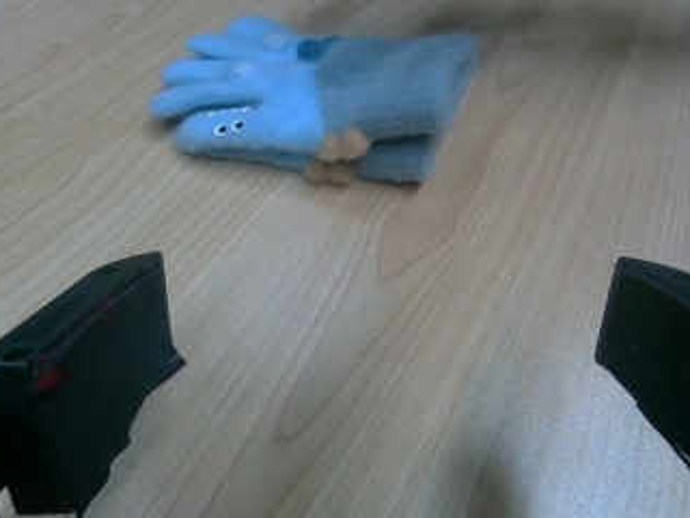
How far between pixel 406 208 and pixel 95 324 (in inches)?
4.93

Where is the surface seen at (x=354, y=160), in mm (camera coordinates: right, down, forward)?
(4, -37, 176)

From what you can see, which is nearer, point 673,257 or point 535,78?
point 673,257

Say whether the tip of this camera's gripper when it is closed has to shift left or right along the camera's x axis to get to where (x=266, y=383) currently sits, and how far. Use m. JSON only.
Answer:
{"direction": "left", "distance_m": 0.030}

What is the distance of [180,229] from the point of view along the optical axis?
0.166 meters

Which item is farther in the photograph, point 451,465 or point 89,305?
point 451,465

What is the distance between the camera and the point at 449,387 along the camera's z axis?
130mm

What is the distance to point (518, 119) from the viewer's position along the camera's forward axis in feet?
0.688

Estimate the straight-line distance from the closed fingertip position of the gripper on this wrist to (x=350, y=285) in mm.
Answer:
39

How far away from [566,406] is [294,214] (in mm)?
106

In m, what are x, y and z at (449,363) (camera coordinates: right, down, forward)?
(0.030, 0.030, 0.134)

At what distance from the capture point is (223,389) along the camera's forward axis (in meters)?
0.129

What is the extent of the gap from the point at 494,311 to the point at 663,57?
0.655ft

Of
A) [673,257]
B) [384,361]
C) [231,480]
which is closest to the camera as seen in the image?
[231,480]

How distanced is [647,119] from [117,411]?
23.7cm

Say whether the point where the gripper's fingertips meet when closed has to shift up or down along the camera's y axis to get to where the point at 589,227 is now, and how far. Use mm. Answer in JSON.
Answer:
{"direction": "up", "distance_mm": 19}

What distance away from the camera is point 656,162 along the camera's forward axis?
0.629 ft

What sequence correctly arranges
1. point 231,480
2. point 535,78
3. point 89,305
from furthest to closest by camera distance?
point 535,78 > point 231,480 > point 89,305

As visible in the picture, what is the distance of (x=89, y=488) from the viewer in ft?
0.216

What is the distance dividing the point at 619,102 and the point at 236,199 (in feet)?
0.599

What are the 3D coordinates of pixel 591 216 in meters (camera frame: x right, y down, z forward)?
(0.091, -0.015, 0.172)

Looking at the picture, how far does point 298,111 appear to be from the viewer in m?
0.176

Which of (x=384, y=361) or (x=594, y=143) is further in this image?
(x=594, y=143)

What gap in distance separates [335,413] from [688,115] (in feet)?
0.691

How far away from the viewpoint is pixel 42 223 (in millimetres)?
168

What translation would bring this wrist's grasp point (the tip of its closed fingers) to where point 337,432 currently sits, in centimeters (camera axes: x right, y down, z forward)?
(-1.1, 3.8, 0.8)

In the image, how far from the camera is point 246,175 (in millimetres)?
184
